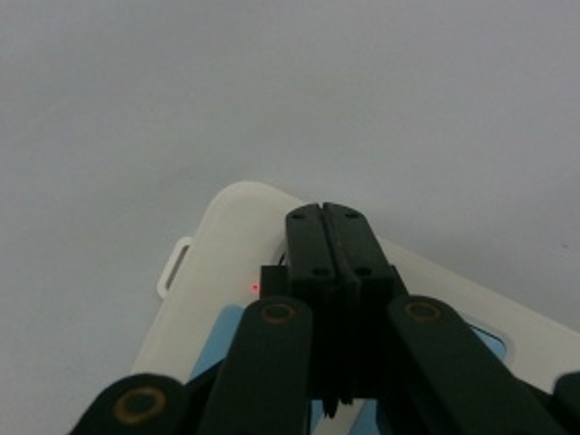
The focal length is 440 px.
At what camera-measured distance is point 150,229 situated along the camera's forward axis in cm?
14.5

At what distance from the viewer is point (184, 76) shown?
0.144 m

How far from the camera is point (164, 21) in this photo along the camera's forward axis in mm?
144

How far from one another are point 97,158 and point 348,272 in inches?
4.11

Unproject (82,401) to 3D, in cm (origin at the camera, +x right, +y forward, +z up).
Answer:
(-6.9, 14.6, -6.1)

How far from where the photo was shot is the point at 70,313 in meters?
0.146

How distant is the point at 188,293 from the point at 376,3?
10.6 centimetres

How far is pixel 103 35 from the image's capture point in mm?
145

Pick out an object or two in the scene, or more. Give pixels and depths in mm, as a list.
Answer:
- power strip (221, 242): 114 mm

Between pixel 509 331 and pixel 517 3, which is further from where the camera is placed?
pixel 517 3

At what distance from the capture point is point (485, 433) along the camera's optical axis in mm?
48

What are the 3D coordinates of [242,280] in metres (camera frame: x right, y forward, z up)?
(-0.012, 0.114, -0.016)

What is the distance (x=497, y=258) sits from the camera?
139 millimetres

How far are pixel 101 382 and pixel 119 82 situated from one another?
0.326ft

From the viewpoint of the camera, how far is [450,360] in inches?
2.39

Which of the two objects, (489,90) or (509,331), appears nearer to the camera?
(509,331)

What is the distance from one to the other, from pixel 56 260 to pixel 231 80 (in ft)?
0.273
